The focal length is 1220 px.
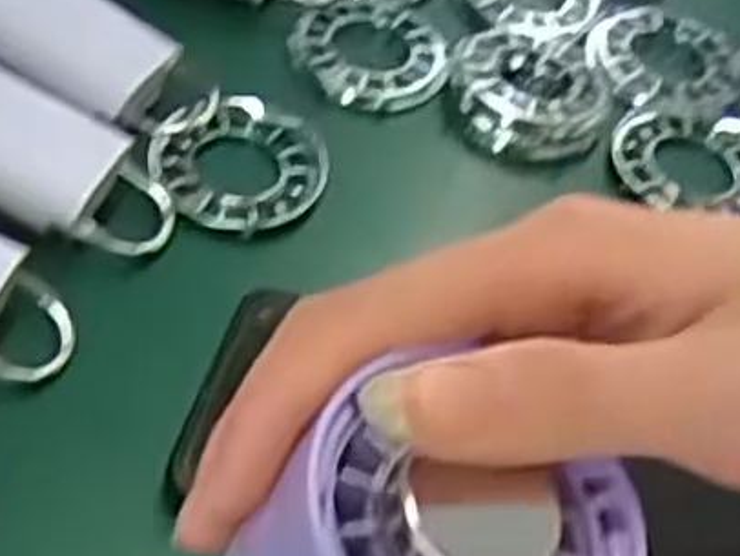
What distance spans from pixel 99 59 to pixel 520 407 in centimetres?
26.0

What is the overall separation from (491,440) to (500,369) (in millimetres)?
12

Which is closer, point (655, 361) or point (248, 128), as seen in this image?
point (655, 361)

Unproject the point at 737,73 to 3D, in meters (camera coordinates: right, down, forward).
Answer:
(0.139, -0.078, 0.484)

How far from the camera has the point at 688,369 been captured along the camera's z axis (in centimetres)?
21.0

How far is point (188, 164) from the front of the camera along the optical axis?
40.1 centimetres

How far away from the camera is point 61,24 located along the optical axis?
409 millimetres

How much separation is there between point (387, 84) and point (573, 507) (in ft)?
0.804

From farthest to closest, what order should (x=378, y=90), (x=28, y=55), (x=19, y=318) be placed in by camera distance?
(x=378, y=90) → (x=28, y=55) → (x=19, y=318)

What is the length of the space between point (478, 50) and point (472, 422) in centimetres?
28.9

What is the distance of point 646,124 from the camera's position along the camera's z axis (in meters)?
0.465

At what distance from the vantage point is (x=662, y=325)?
0.734ft

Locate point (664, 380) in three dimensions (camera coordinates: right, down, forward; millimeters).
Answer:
(48, 17, 208)

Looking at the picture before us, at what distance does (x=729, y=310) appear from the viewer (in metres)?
0.222

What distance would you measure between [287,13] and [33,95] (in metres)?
0.121

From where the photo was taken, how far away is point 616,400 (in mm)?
207

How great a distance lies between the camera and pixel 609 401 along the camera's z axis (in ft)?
0.678

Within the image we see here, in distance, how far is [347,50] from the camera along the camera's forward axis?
17.83 inches

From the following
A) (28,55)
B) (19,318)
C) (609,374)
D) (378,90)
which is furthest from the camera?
(378,90)

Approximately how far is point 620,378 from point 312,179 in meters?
0.224

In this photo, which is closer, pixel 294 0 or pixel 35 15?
pixel 35 15

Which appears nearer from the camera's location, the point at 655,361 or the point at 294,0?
the point at 655,361

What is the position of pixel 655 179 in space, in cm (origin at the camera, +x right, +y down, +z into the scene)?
(10.0, -3.5, 44.7)
